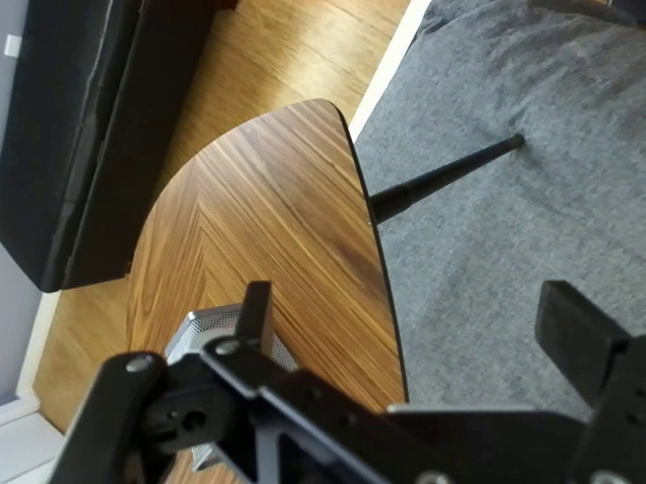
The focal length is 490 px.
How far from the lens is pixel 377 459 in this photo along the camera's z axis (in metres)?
0.073

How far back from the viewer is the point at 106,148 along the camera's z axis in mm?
1677

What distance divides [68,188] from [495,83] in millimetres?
1478

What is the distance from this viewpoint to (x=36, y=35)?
1.666 meters

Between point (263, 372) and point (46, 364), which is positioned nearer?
point (263, 372)

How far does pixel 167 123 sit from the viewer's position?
71.98 inches

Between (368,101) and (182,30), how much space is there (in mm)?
968

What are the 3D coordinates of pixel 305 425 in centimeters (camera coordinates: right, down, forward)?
(-0.3, 3.1, 8.3)

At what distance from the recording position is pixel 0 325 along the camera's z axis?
2.515 meters

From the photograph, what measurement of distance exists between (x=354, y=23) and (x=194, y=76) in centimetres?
70.1

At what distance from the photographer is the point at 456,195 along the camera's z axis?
0.838 meters

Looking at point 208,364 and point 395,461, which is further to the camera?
point 208,364

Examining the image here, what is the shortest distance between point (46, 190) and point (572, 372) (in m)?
1.951

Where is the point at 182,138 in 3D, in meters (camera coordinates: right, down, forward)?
(-0.557, -0.408, 1.941)

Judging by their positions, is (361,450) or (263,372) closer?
(361,450)

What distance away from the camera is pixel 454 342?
34.37 inches

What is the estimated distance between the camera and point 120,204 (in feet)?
6.211

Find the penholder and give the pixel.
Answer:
(222, 316)
